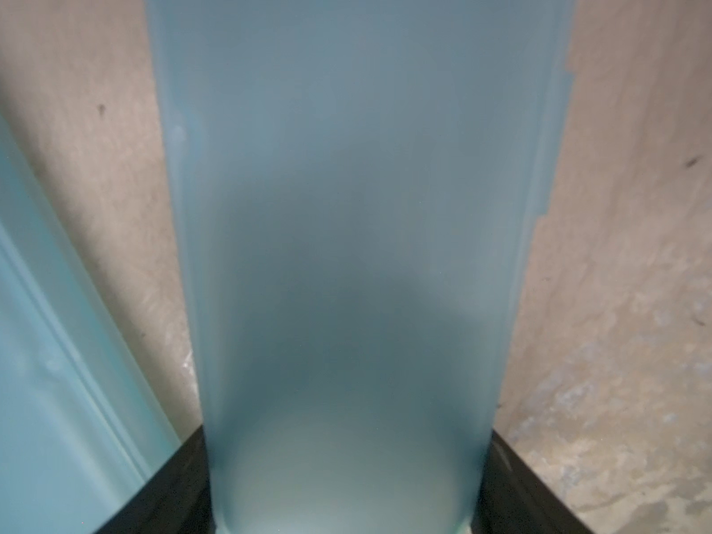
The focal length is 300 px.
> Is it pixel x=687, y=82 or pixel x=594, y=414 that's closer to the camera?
pixel x=687, y=82
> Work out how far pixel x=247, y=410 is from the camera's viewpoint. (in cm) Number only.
7.9
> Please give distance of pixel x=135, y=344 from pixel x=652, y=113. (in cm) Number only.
14.7
